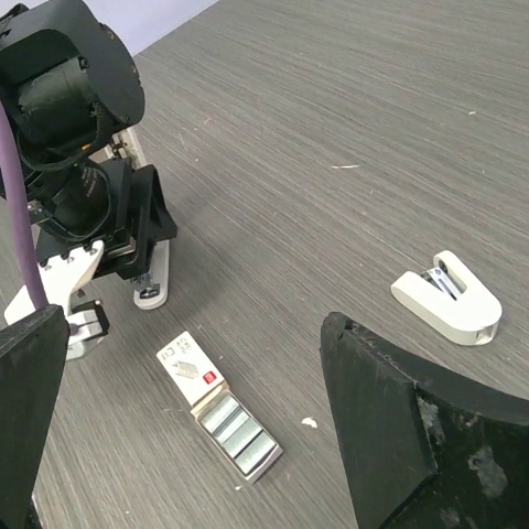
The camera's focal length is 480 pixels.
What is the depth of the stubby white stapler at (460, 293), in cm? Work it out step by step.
Actual span ~ 4.2 cm
Edge pixels: (430, 324), (477, 277)
Span in the image = sqrt((477 - 430)**2 + (324 - 277)**2) = 66 px
Depth = focal length * actual span / span in the image = 480 * 4.2 / 66 = 30.5 cm
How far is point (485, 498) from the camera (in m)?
0.064
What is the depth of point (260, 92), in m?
0.557
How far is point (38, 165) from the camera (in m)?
0.266
